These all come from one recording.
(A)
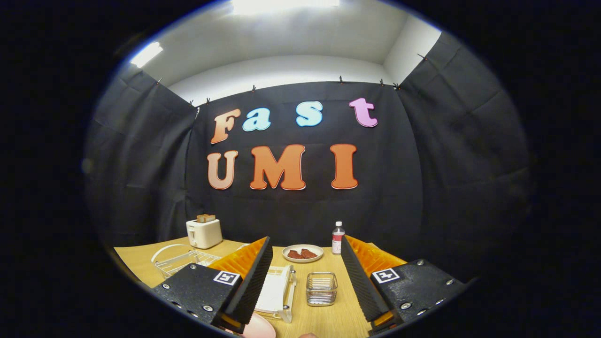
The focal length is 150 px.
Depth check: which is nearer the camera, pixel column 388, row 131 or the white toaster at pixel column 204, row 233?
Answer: the white toaster at pixel column 204, row 233
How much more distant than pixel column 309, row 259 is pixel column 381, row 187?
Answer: approximately 28.3cm
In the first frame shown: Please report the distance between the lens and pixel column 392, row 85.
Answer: approximately 93.0cm
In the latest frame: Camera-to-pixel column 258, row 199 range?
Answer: approximately 89.1cm
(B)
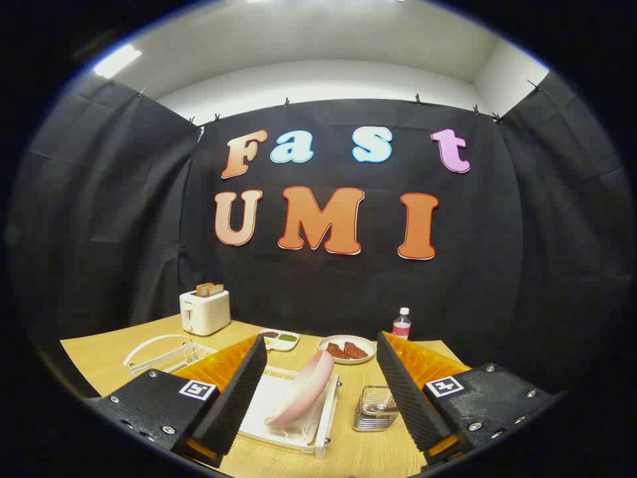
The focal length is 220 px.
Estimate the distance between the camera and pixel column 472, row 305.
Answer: approximately 68.6cm
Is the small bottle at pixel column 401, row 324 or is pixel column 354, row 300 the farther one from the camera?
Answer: pixel column 354, row 300
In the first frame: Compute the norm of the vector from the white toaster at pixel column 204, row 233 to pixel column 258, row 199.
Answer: approximately 40.4cm
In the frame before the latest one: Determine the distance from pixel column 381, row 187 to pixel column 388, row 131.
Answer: approximately 42.4cm
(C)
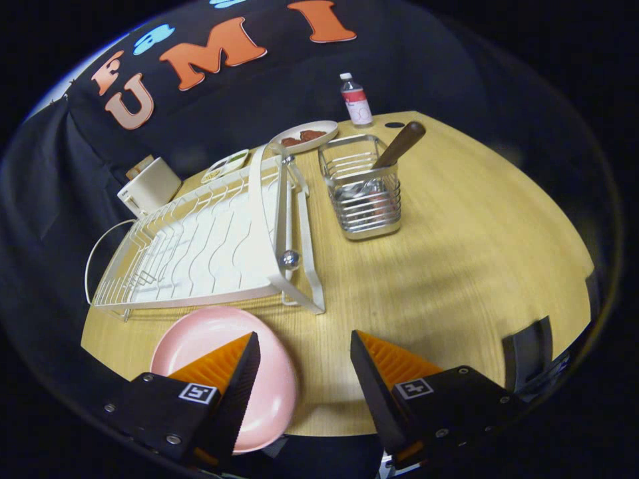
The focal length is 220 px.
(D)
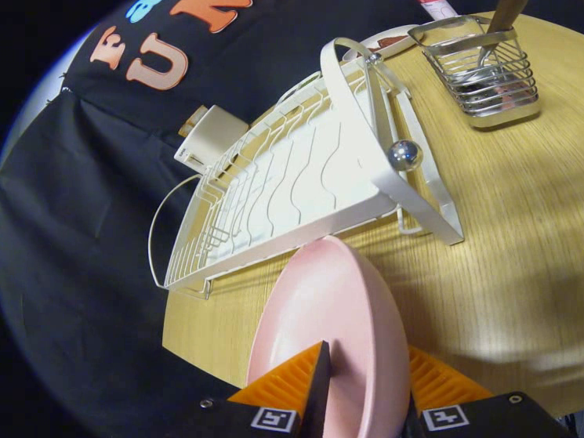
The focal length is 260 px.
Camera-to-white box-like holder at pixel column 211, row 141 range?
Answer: approximately 62.1cm
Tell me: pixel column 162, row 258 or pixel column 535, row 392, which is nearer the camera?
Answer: pixel column 535, row 392
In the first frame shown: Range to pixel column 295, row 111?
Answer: approximately 98.7cm
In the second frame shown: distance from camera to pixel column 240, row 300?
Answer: approximately 92.6cm
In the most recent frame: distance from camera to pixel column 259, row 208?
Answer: approximately 37.8cm
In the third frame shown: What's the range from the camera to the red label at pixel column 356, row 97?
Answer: approximately 40.9cm
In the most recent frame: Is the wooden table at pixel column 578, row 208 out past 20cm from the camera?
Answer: nope
